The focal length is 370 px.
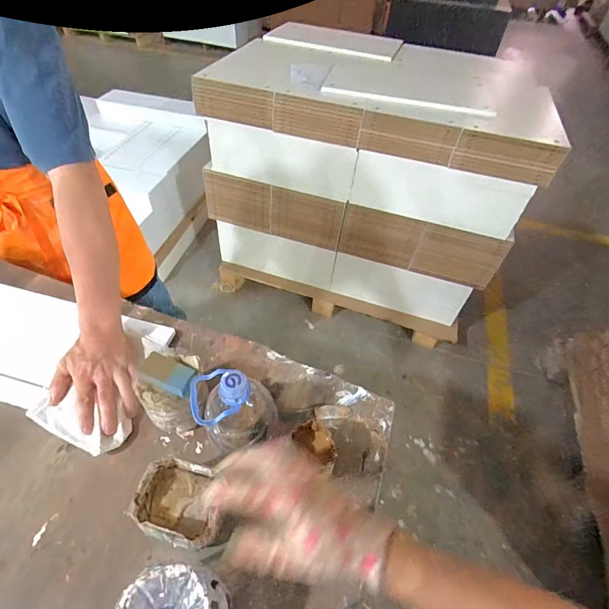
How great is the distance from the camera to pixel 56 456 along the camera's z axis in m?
0.504

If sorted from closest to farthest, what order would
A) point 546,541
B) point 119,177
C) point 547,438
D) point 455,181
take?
point 455,181 < point 546,541 < point 547,438 < point 119,177

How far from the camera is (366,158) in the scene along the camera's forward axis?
126.9 centimetres

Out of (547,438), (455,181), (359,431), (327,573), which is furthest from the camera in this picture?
(547,438)

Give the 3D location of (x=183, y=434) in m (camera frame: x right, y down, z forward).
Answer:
(-0.172, 0.186, 0.528)

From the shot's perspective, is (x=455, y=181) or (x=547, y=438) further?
(x=547, y=438)

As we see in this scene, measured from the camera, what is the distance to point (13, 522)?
0.457 metres

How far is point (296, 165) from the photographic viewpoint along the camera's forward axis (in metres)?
1.381

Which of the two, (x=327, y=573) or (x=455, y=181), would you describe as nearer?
(x=327, y=573)

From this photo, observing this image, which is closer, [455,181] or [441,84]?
[455,181]

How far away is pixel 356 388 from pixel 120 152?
79.43 inches

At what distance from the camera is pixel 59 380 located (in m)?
0.541

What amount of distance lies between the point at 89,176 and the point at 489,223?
1204 millimetres

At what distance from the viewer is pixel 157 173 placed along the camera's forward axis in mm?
1811

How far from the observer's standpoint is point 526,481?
145.9 cm

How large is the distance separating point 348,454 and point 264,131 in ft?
3.847

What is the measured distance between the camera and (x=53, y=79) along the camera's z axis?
1.709 ft

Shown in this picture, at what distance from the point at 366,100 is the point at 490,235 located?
2.038 feet

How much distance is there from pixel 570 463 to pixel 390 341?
2.694 feet

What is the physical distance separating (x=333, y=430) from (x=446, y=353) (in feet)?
4.028

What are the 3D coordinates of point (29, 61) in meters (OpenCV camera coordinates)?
(-0.367, -0.324, 0.493)

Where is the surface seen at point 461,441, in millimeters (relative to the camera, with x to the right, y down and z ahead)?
(638, 555, 1505)

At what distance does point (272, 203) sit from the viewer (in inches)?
59.92
